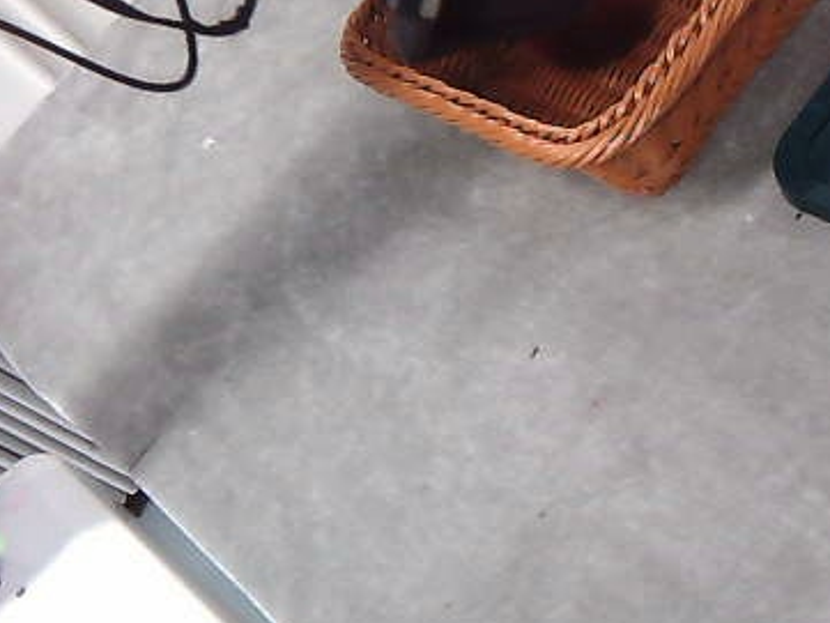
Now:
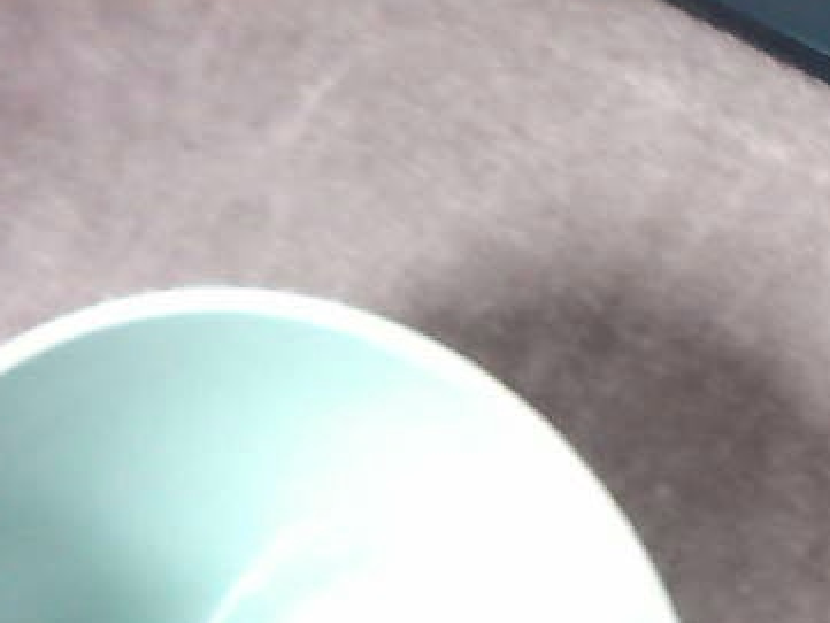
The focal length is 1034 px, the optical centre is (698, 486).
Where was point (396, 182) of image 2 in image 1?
[787, 328]
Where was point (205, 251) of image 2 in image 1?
[695, 357]
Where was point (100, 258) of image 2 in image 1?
[645, 361]
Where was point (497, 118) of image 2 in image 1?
out of view
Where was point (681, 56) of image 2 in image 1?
out of view
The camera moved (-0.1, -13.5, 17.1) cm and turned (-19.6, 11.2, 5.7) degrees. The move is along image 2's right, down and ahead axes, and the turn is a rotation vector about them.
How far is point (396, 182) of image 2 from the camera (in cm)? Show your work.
In image 1: (787, 328)
Lens distortion: small
With the camera's turn undone = (787, 328) rotated by (19.6, -11.2, -5.7) degrees = (543, -71)
Disparity in y = -71 - 182 = -253 px
Pixels from centre = -71 - 486 = -557 px
Depth = (focal length * move down - pixels from centre * move ahead) / disparity = (1034 * (-13.5) - (-557) * 17.1) / (-253) = (-13959 - (-9524.7)) / (-253) = -4434.3 / (-253) = 17.5 cm
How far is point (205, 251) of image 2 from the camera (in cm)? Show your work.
In image 1: (695, 357)
Lens distortion: small
With the camera's turn undone = (695, 357) rotated by (19.6, -11.2, -5.7) degrees = (442, -31)
Disparity in y = -31 - 251 = -282 px
Pixels from centre = -31 - 486 = -517 px
Depth = (focal length * move down - pixels from centre * move ahead) / disparity = (1034 * (-13.5) - (-517) * 17.1) / (-282) = (-13959 - (-8840.7)) / (-282) = -5118.3 / (-282) = 18.2 cm
